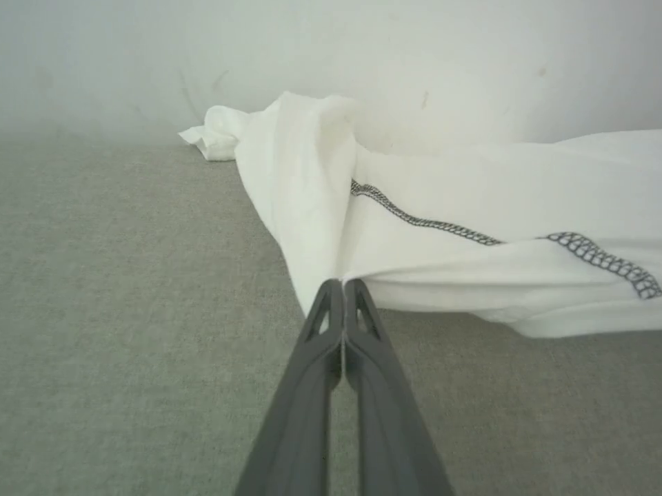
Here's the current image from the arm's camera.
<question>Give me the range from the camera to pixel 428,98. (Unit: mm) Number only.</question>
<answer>379</answer>
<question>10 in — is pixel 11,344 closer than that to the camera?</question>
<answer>Yes</answer>
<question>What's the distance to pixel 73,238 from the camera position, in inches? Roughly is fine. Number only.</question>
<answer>8</answer>
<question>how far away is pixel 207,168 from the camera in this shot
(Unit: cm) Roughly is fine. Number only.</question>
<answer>25</answer>
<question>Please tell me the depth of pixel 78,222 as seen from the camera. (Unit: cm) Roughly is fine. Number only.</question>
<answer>21</answer>
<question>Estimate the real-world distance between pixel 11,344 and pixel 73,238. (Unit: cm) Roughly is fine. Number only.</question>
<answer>6</answer>
